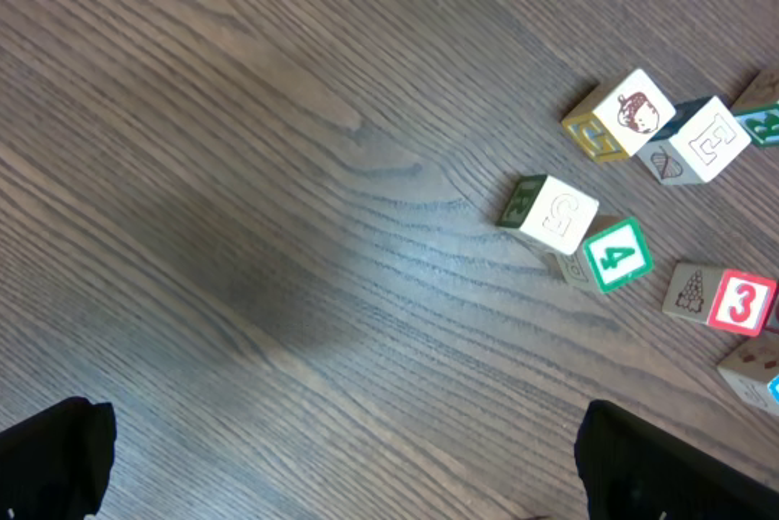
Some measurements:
How big a vertical shift, in the end effector's frame, aims the gripper at the pale picture cube at column 703, row 139? -> 0.026 metres up
How far must the arm move sideways so the gripper is aligned with the pale picture cube at column 703, row 139? -> 0.183 metres right
